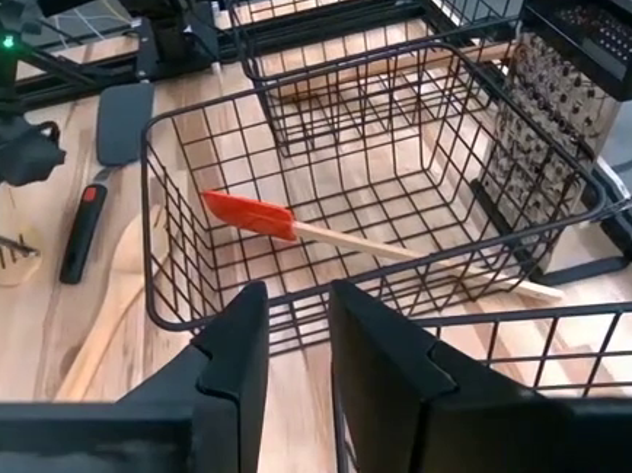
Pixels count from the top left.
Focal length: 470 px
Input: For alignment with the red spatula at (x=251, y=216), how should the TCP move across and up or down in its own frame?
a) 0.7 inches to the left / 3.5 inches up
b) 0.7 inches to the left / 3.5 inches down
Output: b) 0.7 inches to the left / 3.5 inches down
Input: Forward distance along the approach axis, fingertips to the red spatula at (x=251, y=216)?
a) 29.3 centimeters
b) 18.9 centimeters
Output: a) 29.3 centimeters
